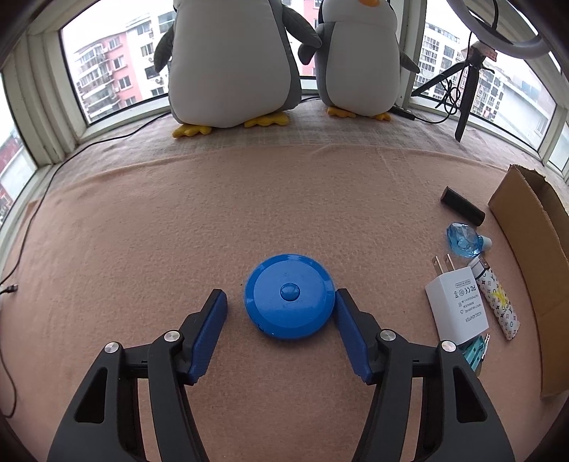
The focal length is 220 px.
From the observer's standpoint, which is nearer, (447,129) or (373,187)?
(373,187)

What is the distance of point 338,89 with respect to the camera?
237mm

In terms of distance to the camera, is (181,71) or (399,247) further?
(181,71)

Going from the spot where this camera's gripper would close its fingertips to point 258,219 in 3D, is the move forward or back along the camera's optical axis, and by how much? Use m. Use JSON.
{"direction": "forward", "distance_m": 0.028}

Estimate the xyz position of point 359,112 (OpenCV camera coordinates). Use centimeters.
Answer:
(11.1, -17.4, 25.8)

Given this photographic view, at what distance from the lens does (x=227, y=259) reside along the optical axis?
0.457 feet

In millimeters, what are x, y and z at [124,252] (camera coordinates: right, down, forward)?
(-125, 13, 143)

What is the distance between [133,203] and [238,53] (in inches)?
7.56

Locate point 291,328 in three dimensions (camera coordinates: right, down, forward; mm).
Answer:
(5, 46, 102)

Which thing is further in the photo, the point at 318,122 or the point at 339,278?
the point at 318,122

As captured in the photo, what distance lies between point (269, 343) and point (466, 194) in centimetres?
24.9

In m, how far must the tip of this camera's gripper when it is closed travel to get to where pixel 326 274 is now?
0.032

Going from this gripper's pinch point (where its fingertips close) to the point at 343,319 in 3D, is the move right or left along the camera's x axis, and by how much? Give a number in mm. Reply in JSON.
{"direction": "right", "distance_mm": 31}

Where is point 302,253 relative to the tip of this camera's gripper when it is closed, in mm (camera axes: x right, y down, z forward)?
(15, -24, 10)

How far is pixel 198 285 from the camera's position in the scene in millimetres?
129

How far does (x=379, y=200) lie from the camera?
167 millimetres

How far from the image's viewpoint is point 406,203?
16.6 centimetres

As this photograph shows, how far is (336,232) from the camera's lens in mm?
150

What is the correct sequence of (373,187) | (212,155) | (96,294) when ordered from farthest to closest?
(212,155), (373,187), (96,294)

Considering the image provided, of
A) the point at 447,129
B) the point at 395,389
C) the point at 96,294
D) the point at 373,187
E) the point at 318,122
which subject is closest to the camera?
the point at 395,389

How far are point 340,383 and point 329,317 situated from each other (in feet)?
0.129

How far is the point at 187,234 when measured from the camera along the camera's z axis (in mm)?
152

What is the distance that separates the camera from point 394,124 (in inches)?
10.41

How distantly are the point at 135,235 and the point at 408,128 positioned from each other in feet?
1.212

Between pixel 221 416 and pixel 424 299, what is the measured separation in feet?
0.466

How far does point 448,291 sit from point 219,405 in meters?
0.143

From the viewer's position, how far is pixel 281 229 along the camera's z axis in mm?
153
